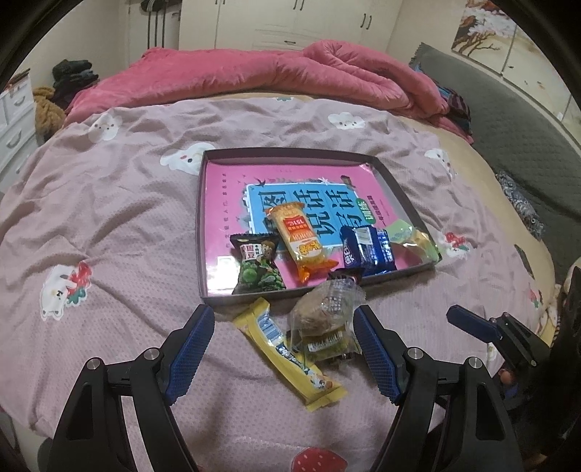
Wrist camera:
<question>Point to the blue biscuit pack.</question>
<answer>(367, 251)</answer>
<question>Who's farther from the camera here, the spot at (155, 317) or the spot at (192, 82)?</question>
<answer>The spot at (192, 82)</answer>
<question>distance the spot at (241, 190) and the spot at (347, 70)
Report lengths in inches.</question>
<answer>~33.6 in</answer>
